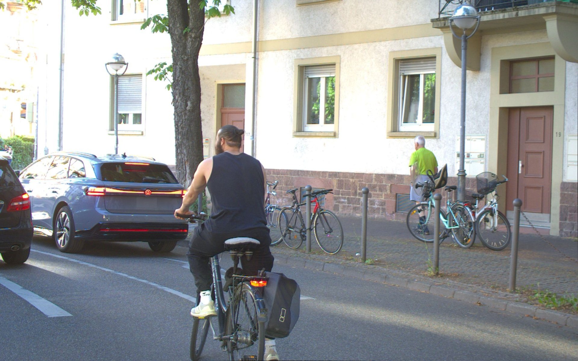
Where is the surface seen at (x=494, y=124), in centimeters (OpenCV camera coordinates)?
(395, -98, 1959)

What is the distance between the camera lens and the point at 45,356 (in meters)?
7.78

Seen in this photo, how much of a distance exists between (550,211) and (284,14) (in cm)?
872

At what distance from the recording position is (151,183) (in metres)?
15.3

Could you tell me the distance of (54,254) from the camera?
15.2 meters

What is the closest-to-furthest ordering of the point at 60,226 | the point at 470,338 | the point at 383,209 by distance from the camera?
the point at 470,338 < the point at 60,226 < the point at 383,209

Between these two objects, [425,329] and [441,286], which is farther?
[441,286]

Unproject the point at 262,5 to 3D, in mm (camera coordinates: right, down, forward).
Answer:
(-605, -4142, 25056)

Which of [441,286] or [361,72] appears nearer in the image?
[441,286]

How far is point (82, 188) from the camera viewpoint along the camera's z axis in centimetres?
1539

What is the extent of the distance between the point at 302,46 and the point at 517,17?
23.7 ft

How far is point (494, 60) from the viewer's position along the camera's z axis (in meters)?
19.6

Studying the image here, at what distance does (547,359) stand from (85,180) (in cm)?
889

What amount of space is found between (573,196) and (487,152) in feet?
7.67

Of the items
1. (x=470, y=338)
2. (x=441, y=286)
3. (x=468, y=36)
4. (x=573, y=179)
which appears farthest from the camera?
(x=468, y=36)

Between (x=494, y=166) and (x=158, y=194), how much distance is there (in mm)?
7255

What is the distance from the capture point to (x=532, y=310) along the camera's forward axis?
412 inches

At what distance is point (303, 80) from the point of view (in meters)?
24.0

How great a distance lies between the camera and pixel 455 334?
9.21m

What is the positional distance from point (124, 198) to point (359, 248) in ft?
12.7

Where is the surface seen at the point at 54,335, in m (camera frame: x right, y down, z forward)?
(-1.97, 1.33, 8.74)

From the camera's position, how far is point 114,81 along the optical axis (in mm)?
28575

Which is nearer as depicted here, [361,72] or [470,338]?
[470,338]
